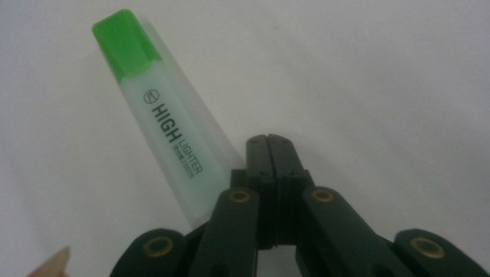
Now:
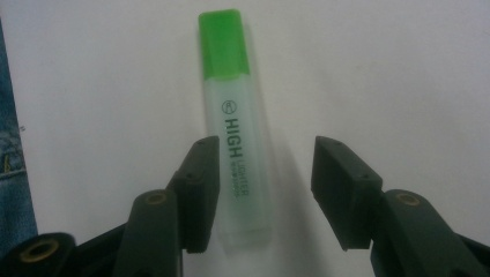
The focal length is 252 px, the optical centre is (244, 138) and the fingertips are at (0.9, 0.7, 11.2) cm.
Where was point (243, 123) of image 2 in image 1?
[172, 105]
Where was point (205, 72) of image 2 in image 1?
[116, 76]
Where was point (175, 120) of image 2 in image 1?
[104, 130]
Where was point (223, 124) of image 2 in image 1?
[151, 113]
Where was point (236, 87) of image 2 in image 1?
[151, 75]
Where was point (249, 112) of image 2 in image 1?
[173, 93]
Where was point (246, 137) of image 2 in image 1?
[178, 120]
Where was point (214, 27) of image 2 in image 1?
[107, 31]
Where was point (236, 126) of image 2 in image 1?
[165, 110]
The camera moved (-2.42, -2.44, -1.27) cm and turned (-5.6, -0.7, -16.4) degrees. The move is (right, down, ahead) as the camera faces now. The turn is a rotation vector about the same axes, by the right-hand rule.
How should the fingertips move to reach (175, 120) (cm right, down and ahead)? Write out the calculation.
Same point in image 1: (104, 130)
Lens distortion: small
With the camera's turn undone = (104, 130) rotated by (5.6, 0.7, 16.4) degrees = (117, 66)
Parallax in x = 117 - 175 = -58 px
Pixels from centre = 117 - 244 = -127 px
Depth = (focal length * move right - pixels from centre * move ahead) / parallax = (252 * (-2.42) - (-127) * (-1.27)) / (-58) = (-609.84 - 161.29) / (-58) = -771.13 / (-58) = 13.3 cm
Right of the camera = (x - centre x) * depth / focal length = (175 - 244) * 13.3 / 252 = -3.6 cm
Down from the camera = (y - centre y) * depth / focal length = (120 - 138) * 13.3 / 252 = -1.0 cm
Offset = (right, down, depth) - fingertips = (-3.6, -1.0, 13.3) - (0.9, 0.7, 11.2) = (-4.5, -1.7, 2.1) cm
Between the fingers? no
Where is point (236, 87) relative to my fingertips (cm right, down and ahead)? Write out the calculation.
Same point in image 1: (151, 75)
Lens distortion: small
With the camera's turn undone = (151, 75) rotated by (5.6, 0.7, 16.4) degrees = (177, 24)
Parallax in y = 24 - 87 = -63 px
Pixels from centre = 24 - 138 = -114 px
Depth = (focal length * move down - pixels from centre * move ahead) / parallax = (252 * (-2.44) - (-114) * (-1.27)) / (-63) = (-614.88 - 144.78) / (-63) = -759.66 / (-63) = 12.1 cm
Right of the camera = (x - centre x) * depth / focal length = (236 - 244) * 12.1 / 252 = -0.4 cm
Down from the camera = (y - centre y) * depth / focal length = (87 - 138) * 12.1 / 252 = -2.4 cm
Offset = (right, down, depth) - fingertips = (-0.4, -2.4, 12.1) - (0.9, 0.7, 11.2) = (-1.3, -3.1, 0.9) cm
Between the fingers? no
